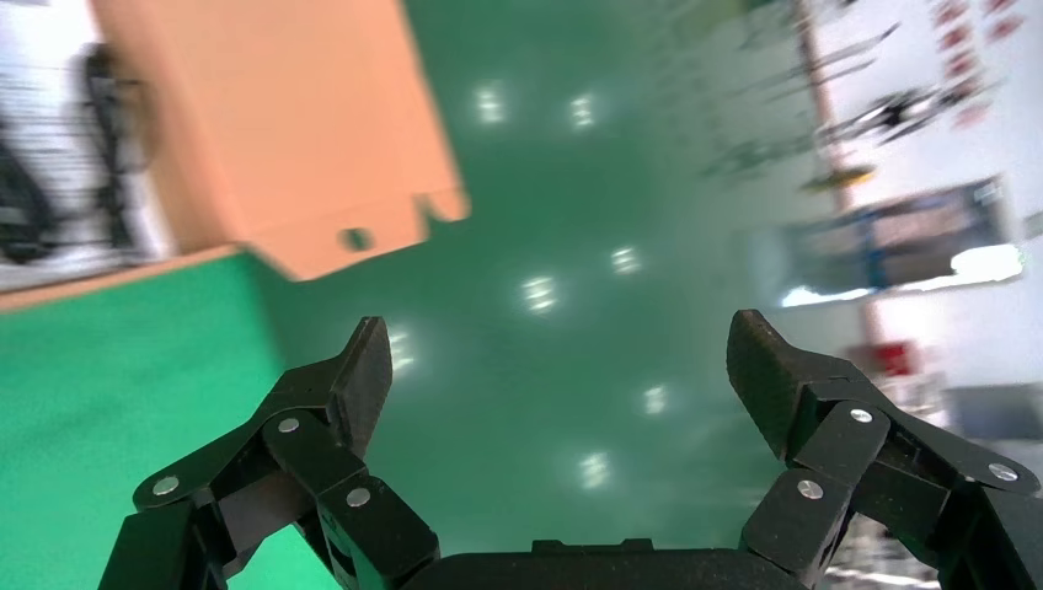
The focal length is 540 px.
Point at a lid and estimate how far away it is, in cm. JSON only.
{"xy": [284, 135], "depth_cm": 40.9}
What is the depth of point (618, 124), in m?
1.06
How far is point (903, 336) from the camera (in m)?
4.43
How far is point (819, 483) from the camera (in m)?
0.08
